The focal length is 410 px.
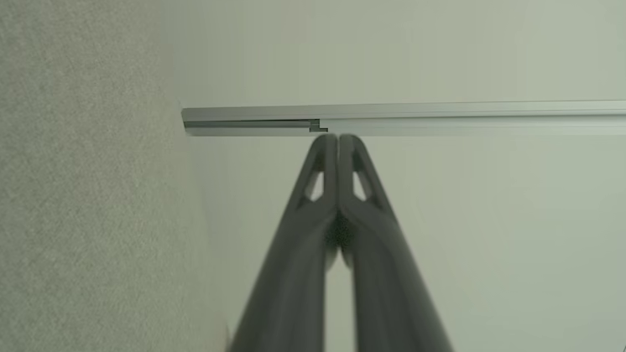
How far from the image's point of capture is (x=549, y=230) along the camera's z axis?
87.3 cm

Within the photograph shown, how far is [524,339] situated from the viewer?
1.026m

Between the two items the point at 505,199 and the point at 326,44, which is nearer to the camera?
the point at 326,44

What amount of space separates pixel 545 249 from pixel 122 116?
90.5 cm

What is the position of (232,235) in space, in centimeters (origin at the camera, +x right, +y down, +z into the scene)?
(-17.3, 12.6, 94.6)

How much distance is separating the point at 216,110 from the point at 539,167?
2.086 feet

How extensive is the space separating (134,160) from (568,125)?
71.0cm

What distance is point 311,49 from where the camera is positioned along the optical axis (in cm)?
69.1

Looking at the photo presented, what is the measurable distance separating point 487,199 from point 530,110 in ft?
0.701

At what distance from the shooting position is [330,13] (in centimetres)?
65.4

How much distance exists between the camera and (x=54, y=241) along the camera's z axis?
243mm

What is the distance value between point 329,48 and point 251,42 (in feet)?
0.436

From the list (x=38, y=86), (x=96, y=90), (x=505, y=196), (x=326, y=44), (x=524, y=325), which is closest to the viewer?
(x=38, y=86)

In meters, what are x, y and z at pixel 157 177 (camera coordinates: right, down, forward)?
(-0.133, 0.000, 0.373)

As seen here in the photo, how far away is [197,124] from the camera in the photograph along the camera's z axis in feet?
2.588

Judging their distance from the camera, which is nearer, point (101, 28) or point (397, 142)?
point (101, 28)

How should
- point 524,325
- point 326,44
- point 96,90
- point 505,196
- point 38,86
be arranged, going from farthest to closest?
point 524,325, point 505,196, point 326,44, point 96,90, point 38,86

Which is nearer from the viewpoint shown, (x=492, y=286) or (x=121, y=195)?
(x=121, y=195)

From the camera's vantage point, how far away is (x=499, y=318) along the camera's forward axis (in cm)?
99.9

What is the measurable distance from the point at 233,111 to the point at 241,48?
125 millimetres

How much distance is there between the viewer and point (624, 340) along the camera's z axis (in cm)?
100.8

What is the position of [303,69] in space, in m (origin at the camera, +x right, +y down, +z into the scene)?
(-0.016, -0.187, 0.712)

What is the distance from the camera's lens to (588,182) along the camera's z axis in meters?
0.800
